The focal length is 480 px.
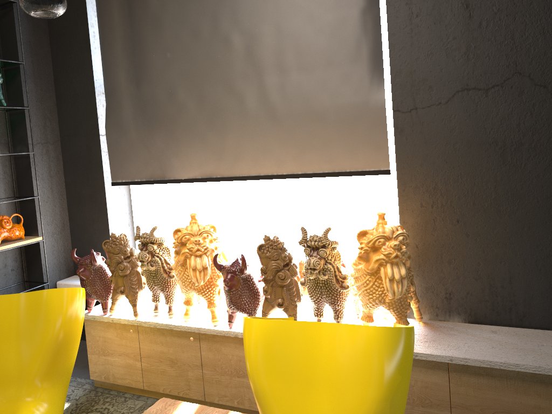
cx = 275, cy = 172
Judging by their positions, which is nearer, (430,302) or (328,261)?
(328,261)

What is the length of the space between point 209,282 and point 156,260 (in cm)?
37

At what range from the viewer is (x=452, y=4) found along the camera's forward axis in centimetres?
240

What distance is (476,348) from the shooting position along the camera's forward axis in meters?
2.19

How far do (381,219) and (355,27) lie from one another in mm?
1233

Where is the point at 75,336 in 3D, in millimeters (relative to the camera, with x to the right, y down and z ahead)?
(-1049, 860, 2497)

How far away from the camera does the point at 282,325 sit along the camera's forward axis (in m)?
1.77

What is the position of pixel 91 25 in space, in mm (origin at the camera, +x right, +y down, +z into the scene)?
(-1437, -1147, 3723)

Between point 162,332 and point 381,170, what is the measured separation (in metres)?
1.63

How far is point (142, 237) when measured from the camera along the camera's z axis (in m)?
2.82

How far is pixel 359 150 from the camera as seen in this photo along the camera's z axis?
289 centimetres

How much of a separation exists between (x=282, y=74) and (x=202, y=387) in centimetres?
196

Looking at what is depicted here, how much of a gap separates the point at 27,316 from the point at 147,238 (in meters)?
0.72

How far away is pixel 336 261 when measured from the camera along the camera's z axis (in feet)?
7.82

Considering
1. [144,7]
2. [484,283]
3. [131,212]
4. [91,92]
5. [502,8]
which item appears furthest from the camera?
[131,212]

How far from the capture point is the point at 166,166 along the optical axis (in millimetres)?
3497

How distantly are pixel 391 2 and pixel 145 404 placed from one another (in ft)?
9.00

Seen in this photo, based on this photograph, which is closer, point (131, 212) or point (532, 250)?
point (532, 250)

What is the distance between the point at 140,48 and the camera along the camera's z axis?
137 inches

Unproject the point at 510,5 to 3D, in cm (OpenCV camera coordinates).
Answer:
(112, -80, 229)

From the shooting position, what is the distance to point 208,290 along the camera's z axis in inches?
106

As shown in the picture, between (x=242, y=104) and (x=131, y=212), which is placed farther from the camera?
(x=131, y=212)

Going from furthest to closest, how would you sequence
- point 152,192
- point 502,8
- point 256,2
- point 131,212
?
point 152,192 > point 131,212 > point 256,2 > point 502,8
